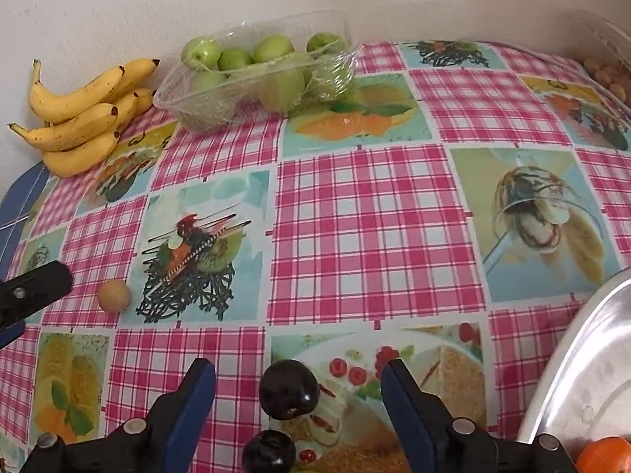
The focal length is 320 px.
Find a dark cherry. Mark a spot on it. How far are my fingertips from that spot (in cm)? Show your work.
Where the fingertips would meet: pixel (298, 370), depth ≈ 12.9 cm
Dark cherry: pixel (290, 388), depth ≈ 13.9 cm
Ahead = object depth - fingertip depth = 13.9 - 12.9 = 1.0 cm
Right of the fingertips ≈ -0.4 cm
Down from the fingertips ≈ 1.2 cm
Distance = √(ahead² + right² + down²) = √(1.0² + (-0.4)² + 1.2²) = 1.6 cm
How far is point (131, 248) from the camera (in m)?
0.239
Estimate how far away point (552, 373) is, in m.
0.098
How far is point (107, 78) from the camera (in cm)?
27.2
